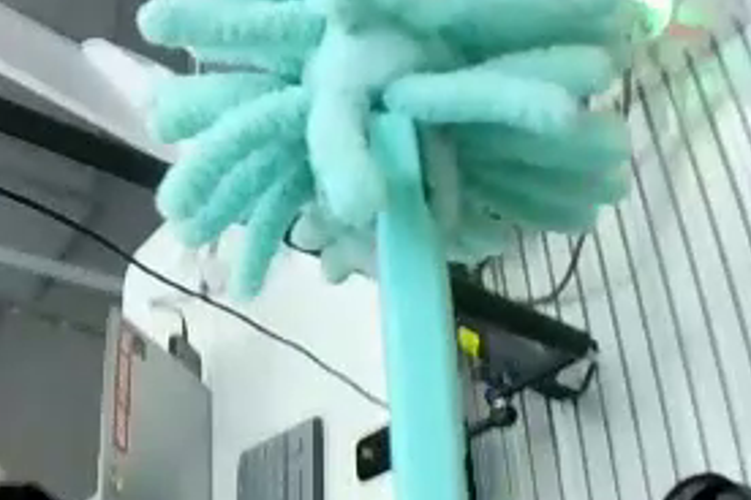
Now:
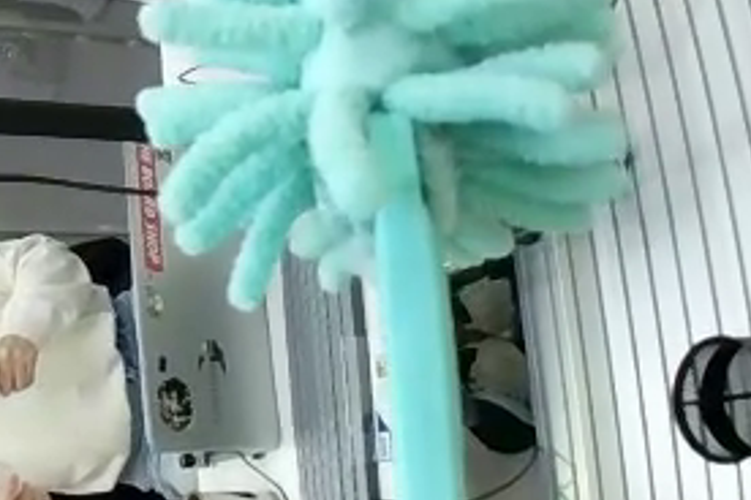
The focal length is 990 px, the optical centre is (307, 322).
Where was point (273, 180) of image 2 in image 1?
moved
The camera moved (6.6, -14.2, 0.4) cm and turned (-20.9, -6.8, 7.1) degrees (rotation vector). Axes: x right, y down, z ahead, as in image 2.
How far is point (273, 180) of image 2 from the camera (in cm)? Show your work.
In image 1: it moved, so can't triangulate
Estimated depth ~ 16.7 cm
